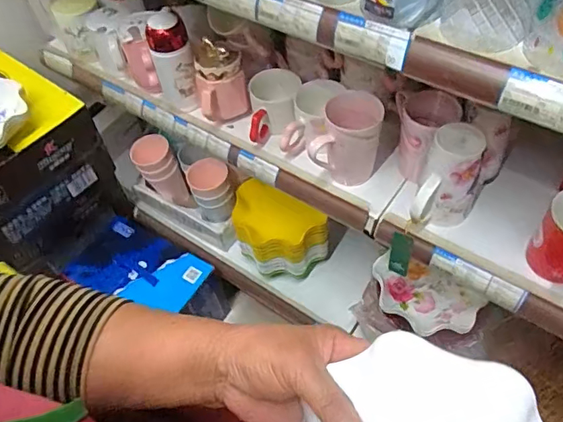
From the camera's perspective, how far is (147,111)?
87.9cm

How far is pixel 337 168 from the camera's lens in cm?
71.8

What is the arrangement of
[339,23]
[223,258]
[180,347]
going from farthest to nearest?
[223,258]
[339,23]
[180,347]

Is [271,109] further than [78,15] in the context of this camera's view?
No

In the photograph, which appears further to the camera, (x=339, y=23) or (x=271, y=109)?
(x=271, y=109)

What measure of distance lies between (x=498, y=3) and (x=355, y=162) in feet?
1.111

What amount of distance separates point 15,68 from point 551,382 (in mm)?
1090

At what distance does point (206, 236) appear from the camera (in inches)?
40.80

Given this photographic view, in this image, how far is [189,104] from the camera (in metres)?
0.860

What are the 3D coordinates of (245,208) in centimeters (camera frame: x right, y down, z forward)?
(-6.7, -0.6, 92.7)

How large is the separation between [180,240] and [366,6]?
2.417 ft

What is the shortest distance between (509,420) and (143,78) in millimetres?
768

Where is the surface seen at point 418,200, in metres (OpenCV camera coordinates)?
(0.181, -0.015, 0.642)

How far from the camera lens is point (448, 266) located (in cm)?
65.4

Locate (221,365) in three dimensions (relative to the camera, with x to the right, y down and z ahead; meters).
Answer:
(-0.040, 0.104, 0.333)

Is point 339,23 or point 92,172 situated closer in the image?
point 339,23

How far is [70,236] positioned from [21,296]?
28.60 inches

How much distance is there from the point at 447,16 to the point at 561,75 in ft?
0.383

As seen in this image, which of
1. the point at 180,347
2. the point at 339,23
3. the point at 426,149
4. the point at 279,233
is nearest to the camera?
the point at 180,347

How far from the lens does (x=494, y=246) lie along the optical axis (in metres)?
0.730

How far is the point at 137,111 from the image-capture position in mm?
896

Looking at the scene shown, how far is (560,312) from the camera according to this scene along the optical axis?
0.598m

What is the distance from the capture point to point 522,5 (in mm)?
404
